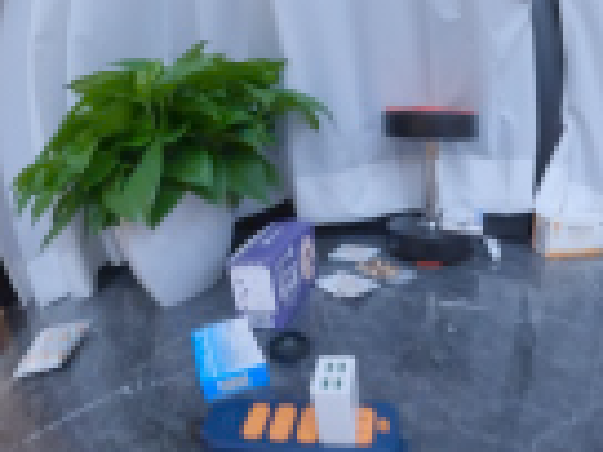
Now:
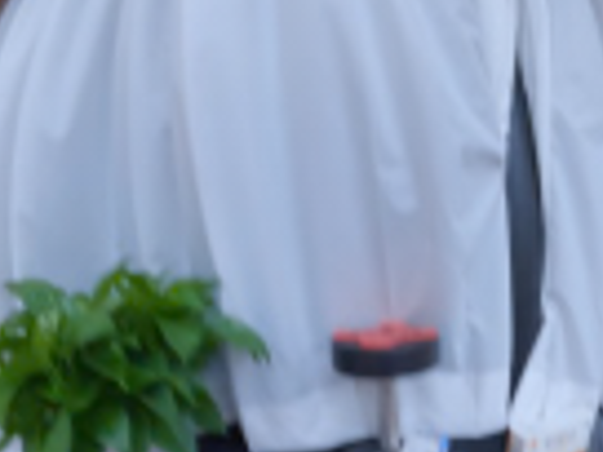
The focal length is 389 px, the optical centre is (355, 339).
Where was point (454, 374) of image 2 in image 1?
[487, 159]
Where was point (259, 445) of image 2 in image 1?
[309, 214]
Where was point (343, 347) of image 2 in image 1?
[395, 113]
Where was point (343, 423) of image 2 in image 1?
[387, 196]
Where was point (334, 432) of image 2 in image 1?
[379, 203]
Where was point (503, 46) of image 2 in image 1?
out of view
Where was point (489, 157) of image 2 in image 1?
out of view
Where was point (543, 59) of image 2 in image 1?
out of view
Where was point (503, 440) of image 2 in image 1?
[529, 221]
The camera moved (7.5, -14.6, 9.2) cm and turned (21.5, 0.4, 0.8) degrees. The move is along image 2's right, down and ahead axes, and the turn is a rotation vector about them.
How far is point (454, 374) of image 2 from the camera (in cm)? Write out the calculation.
Same point in image 1: (487, 159)
Lens distortion: too large to triangulate
Depth ≈ 64.7 cm
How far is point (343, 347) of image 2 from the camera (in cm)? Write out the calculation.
Same point in image 1: (395, 113)
Lens distortion: too large to triangulate
Depth ≈ 54.8 cm
